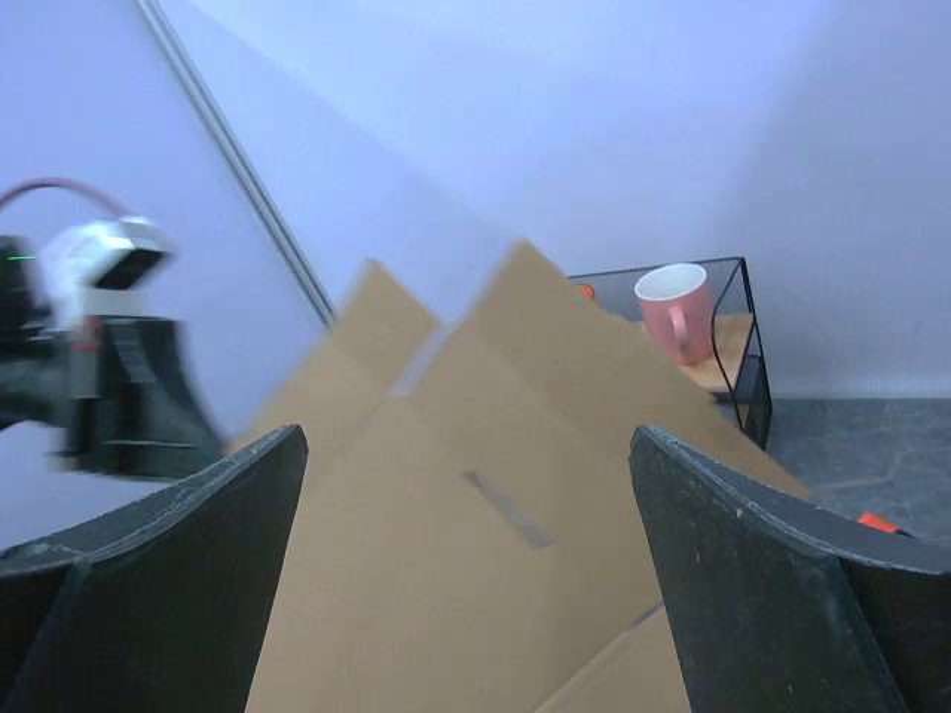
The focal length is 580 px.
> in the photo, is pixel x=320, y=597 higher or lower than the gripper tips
lower
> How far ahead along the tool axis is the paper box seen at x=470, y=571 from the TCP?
45 millimeters
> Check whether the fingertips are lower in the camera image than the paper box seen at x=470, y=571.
no
